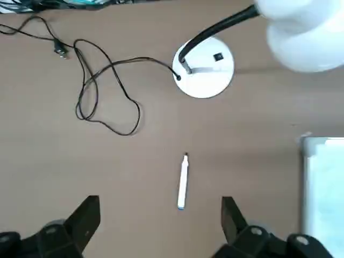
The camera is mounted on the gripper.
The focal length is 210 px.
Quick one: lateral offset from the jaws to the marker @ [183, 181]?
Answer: right 1.1 inches
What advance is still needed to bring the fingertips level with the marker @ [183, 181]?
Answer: roughly 13.1 inches
